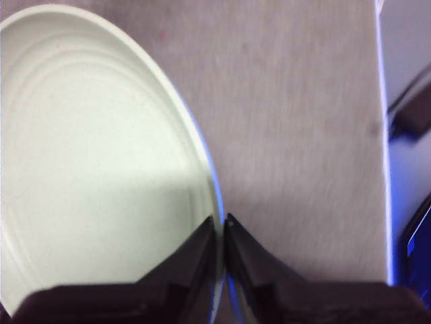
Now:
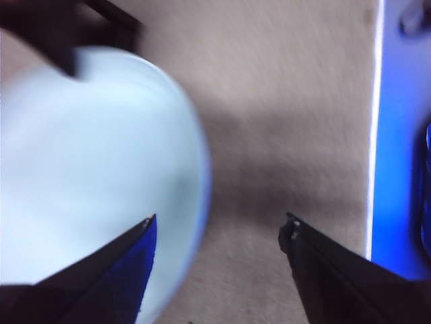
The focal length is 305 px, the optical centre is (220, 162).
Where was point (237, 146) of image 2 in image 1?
hidden
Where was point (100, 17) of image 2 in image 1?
hidden
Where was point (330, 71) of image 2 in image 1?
[336, 179]
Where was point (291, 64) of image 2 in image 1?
[295, 167]
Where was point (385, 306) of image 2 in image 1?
on the gripper
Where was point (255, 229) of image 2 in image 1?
out of view
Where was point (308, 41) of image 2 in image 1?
[313, 147]
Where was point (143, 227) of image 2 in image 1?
on the gripper
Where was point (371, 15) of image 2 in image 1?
[376, 130]
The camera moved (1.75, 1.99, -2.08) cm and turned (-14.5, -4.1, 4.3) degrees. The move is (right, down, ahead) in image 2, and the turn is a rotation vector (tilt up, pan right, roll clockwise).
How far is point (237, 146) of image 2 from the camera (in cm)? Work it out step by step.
Match in image 1: hidden, so can't triangulate
Estimated depth ~ 28.9 cm
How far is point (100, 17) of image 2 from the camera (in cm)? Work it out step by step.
Match in image 1: hidden, so can't triangulate
Estimated depth ~ 34.3 cm
